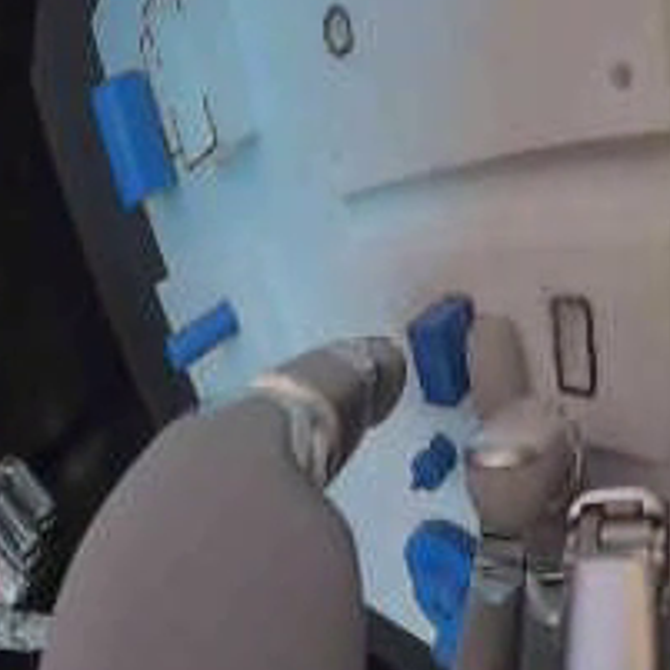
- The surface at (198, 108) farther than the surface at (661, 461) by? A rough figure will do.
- Close to 8 cm.
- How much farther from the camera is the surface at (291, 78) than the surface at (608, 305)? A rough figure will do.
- Approximately 6 cm.
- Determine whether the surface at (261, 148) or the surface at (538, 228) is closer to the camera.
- The nearer one is the surface at (538, 228).
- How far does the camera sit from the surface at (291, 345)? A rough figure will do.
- About 22 cm.
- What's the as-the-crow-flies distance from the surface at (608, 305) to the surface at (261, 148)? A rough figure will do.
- Around 14 cm, point to point.
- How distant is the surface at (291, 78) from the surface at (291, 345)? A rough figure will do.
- Just about 10 cm.
